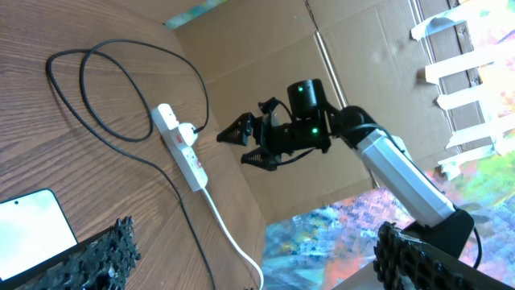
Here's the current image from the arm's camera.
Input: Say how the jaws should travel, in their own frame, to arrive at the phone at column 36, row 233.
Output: Left by 21.9 cm; down by 11.8 cm; forward by 12.0 cm.
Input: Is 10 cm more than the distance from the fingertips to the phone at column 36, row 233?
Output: No.
